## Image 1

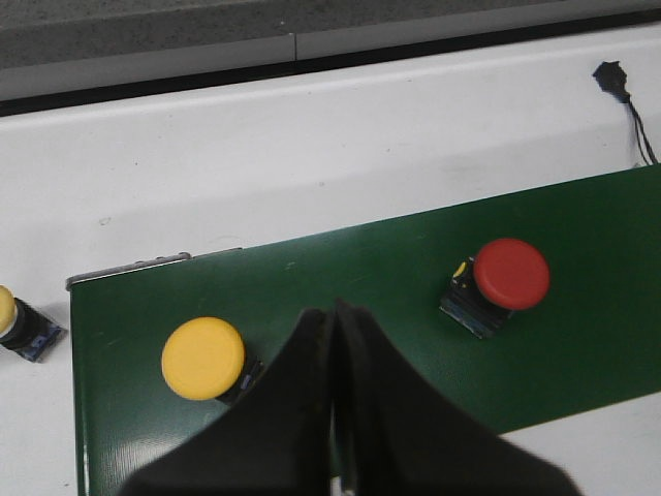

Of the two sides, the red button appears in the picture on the right.
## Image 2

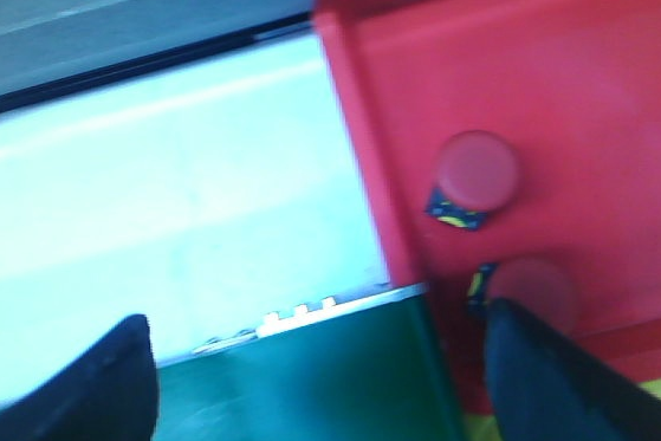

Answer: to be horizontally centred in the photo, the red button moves left.
